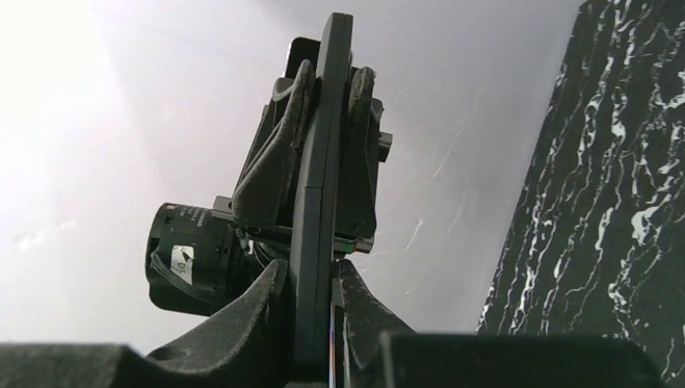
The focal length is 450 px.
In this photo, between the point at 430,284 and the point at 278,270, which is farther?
the point at 430,284

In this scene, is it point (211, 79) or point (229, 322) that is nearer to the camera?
point (229, 322)

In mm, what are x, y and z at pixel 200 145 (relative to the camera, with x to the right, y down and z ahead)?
(-219, -75, 691)

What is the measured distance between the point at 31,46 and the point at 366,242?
2.253ft

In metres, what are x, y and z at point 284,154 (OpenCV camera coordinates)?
(-0.022, -0.015, 0.173)

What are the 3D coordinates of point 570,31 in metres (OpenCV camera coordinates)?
(0.377, -0.269, 0.764)

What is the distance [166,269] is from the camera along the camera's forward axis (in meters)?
0.279

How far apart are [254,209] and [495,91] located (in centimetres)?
64.8

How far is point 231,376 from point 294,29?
70.9 cm

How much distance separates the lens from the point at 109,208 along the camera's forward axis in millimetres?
677

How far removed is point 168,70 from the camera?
2.236 ft

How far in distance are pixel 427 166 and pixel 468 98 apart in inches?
5.10

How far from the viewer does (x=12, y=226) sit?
0.659 m

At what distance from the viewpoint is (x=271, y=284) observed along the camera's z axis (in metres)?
0.114

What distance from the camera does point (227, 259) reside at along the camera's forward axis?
0.925ft

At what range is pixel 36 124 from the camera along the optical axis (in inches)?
25.95

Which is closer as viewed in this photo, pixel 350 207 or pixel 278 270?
pixel 278 270

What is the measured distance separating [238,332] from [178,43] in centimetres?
68.9

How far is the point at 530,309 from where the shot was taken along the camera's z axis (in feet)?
2.019

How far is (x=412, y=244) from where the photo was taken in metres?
0.741

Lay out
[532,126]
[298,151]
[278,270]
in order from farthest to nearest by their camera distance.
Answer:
[532,126] > [298,151] > [278,270]

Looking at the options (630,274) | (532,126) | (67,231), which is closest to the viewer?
(630,274)

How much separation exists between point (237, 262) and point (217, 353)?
0.728ft
